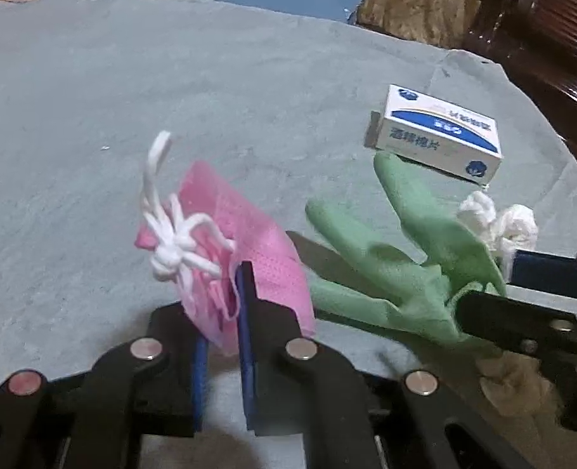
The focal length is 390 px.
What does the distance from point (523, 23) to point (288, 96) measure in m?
1.685

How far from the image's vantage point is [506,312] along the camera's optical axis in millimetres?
131

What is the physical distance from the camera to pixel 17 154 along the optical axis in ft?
0.776

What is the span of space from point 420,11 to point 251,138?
213.4cm

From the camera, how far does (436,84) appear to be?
0.407 m

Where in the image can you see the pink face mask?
(237, 252)

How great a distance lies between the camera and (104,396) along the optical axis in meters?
0.062

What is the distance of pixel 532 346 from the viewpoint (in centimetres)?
11.7

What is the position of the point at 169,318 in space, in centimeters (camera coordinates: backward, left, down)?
(-8.8, 2.7, 2.0)

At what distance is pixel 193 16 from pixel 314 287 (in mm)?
431

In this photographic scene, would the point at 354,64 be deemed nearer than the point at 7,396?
No

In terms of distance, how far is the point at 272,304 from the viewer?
3.91 inches

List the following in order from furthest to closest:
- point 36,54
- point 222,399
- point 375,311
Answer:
point 36,54, point 375,311, point 222,399

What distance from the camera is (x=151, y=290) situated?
19.0 centimetres

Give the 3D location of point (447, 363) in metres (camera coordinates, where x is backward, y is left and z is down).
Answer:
(-0.189, -0.086, 0.070)

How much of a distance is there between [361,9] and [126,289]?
7.816 feet

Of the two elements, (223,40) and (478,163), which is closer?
(478,163)

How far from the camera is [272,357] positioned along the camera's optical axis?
82mm
